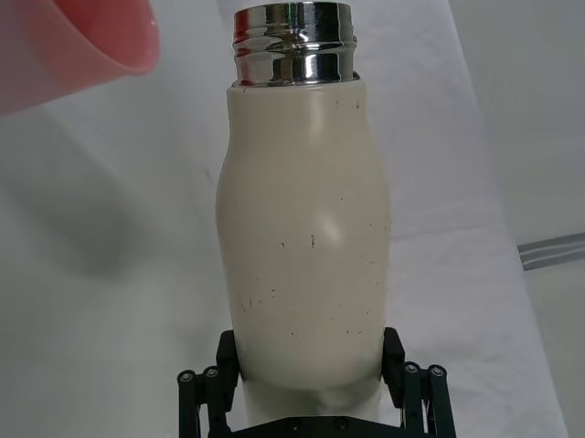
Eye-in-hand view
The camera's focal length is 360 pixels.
- closer one (the spot at column 149, row 315, the cup lid near column 69, row 46): The cup lid near column 69, row 46
- farther from viewpoint the spot at column 46, row 308 vs the thermos near column 306, row 237: The spot at column 46, row 308
- farthest of the spot at column 220, row 48 and the spot at column 251, row 379: The spot at column 220, row 48
- depth to the spot at column 482, row 265: 50.2 cm
- measured distance the spot at column 251, row 379 to the cup lid near column 69, row 46: 14.0 cm
- lens-to-spot at column 35, row 172 distance: 17.9 cm
